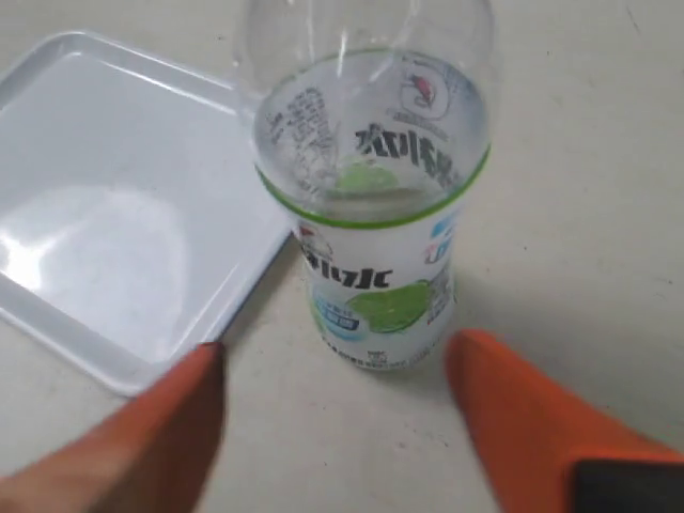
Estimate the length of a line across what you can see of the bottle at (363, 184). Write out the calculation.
Actual size ≈ 6.0 cm
Edges: (263, 184), (471, 184)
Size in the image = 471 - 263 = 208 px
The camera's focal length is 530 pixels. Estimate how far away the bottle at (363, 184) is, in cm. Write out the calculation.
Distance = focal length * actual size / size in the image = 530 * 6.0 / 208 = 15.3 cm
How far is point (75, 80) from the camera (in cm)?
39.7
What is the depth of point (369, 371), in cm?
26.9
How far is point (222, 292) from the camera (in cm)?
29.7
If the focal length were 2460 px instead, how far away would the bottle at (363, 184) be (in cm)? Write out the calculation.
Distance = focal length * actual size / size in the image = 2460 * 6.0 / 208 = 71.0 cm
